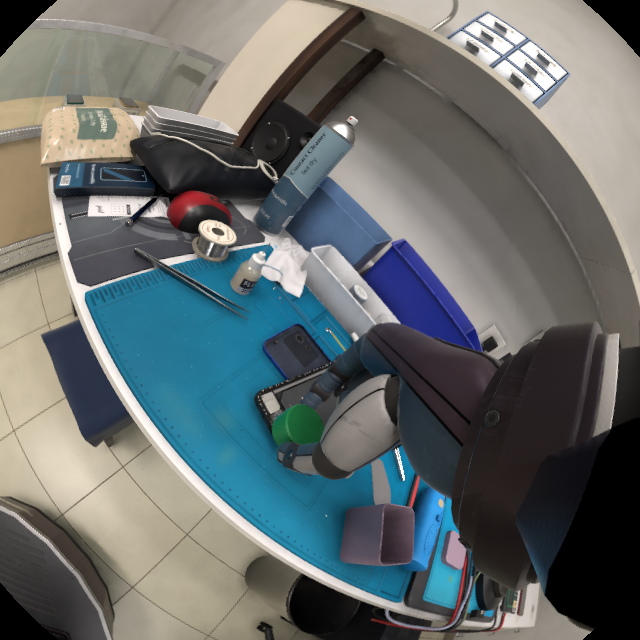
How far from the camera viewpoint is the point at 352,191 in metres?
0.671

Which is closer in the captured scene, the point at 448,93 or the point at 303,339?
the point at 303,339

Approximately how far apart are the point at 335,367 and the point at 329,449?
65mm

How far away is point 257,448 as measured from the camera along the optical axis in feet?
0.611

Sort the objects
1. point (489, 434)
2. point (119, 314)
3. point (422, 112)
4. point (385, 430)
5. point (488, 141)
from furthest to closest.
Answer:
point (422, 112)
point (488, 141)
point (119, 314)
point (385, 430)
point (489, 434)

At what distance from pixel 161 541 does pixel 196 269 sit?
0.863 m

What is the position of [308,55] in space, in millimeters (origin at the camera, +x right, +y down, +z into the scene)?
(-26, -596, 333)

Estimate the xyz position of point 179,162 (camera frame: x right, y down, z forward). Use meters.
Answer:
(-0.189, -0.212, 0.251)

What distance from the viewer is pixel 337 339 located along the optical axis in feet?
1.170

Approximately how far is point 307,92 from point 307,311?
78.5 centimetres

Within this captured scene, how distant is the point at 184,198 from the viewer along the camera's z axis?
26.3 cm

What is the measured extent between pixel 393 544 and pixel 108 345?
312 millimetres

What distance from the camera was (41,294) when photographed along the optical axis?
1.807 feet

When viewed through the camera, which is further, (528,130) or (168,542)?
(168,542)

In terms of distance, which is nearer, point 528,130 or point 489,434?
point 489,434

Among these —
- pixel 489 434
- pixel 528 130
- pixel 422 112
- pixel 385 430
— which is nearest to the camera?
pixel 489 434

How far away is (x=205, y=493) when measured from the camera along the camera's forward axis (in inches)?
5.45

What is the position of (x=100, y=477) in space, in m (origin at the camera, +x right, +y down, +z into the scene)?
(-0.688, 0.494, 0.449)

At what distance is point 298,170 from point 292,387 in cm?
30.8

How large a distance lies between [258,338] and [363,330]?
0.171 m

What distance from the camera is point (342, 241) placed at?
16.68 inches

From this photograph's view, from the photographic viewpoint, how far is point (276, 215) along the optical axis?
1.251 ft

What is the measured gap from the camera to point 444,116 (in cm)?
46.7
